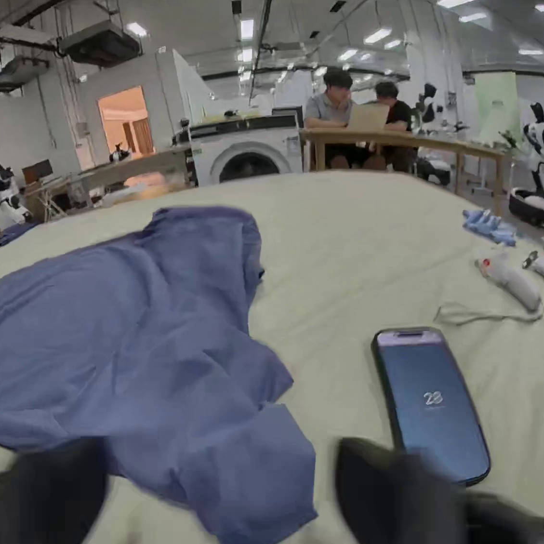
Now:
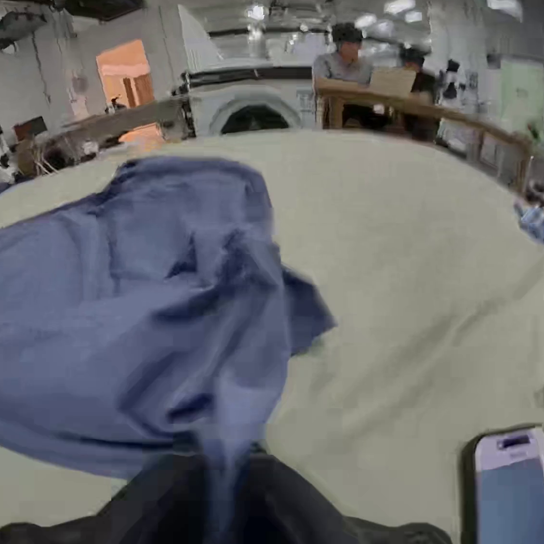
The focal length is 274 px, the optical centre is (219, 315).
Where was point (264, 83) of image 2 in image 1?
[255, 132]
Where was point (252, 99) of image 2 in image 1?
[245, 147]
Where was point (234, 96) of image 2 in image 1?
[230, 145]
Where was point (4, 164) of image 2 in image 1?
[15, 205]
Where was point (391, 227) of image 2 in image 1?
[340, 244]
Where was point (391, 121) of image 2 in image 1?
[372, 153]
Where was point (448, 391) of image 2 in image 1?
[361, 318]
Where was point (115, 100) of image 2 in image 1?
[119, 147]
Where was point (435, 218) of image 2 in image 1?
[377, 234]
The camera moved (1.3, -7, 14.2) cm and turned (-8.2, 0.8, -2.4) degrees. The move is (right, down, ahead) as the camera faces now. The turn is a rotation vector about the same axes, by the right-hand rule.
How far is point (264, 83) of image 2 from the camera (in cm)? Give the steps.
In image 1: (255, 132)
Lens distortion: too large to triangulate
Depth by eye ≈ 93.2 cm
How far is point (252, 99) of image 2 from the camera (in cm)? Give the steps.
In image 1: (245, 147)
Lens distortion: too large to triangulate
Depth by eye ≈ 100.1 cm
